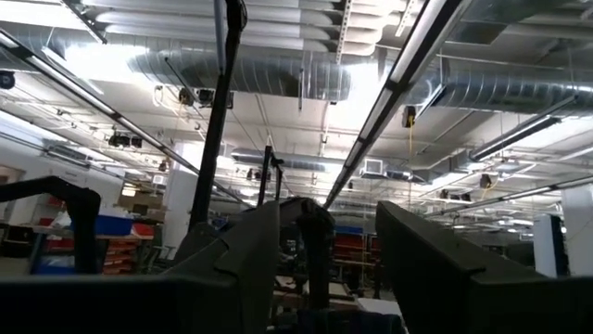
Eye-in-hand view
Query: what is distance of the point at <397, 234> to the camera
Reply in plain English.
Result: It's 9 cm away.
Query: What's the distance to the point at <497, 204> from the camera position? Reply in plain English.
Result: Around 512 cm.
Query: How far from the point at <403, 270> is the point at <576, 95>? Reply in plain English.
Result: My estimate is 326 cm.
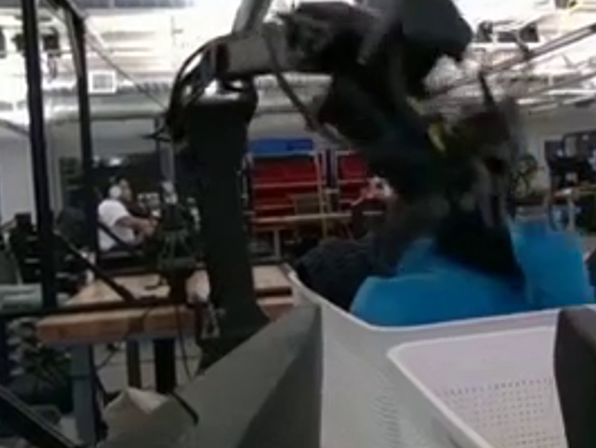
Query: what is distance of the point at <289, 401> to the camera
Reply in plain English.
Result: It's 8 cm away.
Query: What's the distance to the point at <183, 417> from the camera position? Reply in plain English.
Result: Around 7 cm.
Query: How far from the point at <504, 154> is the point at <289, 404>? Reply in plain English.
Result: My estimate is 46 cm.
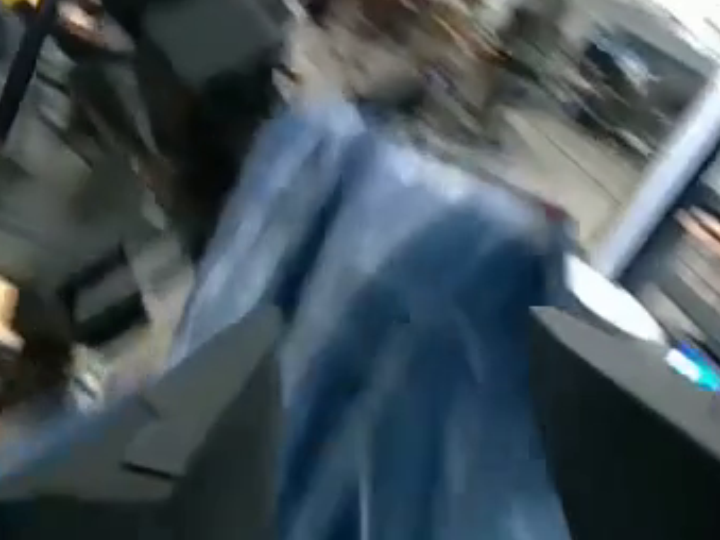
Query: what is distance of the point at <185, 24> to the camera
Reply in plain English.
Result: It's 24 cm away.
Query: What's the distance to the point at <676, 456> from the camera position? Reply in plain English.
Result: Around 7 cm.
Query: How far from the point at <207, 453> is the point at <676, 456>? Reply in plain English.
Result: My estimate is 5 cm.
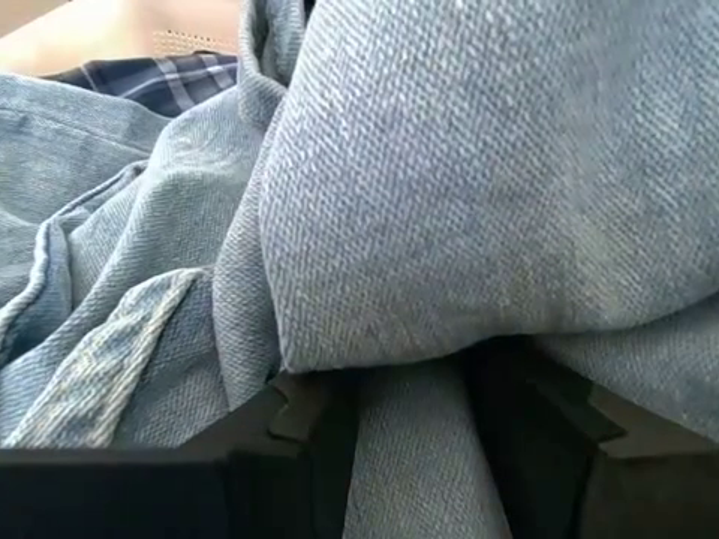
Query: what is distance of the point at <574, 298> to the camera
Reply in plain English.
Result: It's 7 cm away.
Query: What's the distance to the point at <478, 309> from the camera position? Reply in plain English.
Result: Around 7 cm.
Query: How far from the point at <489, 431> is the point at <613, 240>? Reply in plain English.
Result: My estimate is 5 cm.
